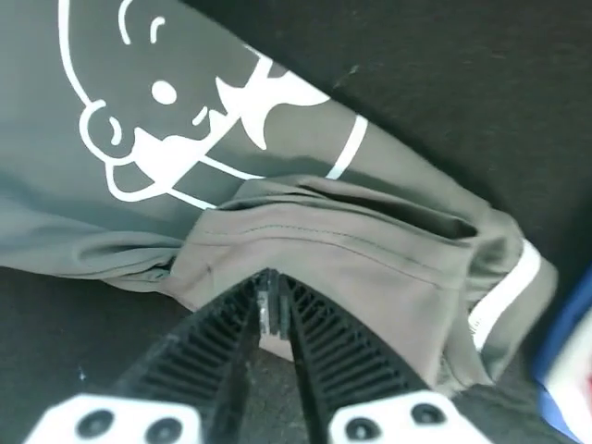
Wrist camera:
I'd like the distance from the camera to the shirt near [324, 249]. 18 cm.
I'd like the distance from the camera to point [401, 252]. 18 cm.
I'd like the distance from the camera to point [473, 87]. 19 cm.
